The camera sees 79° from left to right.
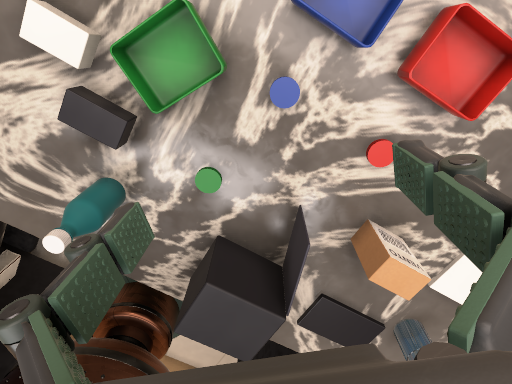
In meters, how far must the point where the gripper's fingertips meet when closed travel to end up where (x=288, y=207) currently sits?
0.374

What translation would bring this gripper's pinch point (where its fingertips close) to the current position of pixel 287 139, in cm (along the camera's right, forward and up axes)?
(4.5, 31.8, 8.4)

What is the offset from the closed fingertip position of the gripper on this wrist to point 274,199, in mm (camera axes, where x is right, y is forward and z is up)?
(28, 363, -12)

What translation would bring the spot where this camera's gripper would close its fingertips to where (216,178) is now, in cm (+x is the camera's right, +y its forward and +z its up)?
(-6.9, 33.9, 2.3)

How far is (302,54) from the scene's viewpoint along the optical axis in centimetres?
43.7

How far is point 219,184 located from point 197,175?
3.9 centimetres

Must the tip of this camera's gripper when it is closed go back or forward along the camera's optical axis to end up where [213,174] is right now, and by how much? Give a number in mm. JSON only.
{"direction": "forward", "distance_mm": 336}

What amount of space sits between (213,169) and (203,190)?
41mm

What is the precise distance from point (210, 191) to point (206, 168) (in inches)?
1.60

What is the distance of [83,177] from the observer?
20.70 inches

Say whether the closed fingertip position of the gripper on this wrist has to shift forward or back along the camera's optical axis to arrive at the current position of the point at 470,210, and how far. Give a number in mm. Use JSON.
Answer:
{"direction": "back", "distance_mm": 71}

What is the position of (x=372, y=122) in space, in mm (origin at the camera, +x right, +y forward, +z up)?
(178, 474, 106)

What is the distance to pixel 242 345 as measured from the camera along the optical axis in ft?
1.644

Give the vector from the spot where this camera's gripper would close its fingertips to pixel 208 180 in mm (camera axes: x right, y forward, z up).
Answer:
(-82, 341, 20)

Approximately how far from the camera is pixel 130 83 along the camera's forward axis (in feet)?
1.507

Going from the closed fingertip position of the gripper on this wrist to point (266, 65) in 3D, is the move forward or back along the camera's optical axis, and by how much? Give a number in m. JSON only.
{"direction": "forward", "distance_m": 0.274}

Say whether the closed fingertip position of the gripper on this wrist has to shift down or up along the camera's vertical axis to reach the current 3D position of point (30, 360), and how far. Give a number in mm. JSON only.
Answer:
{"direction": "down", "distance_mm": 49}

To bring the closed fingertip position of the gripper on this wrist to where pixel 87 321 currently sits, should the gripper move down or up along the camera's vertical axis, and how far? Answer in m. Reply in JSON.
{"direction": "down", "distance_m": 0.049}

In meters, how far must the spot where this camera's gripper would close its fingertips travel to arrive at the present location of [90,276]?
0.091

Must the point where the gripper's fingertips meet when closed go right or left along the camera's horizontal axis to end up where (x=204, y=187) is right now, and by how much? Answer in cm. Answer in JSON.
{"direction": "left", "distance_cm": 9.0}
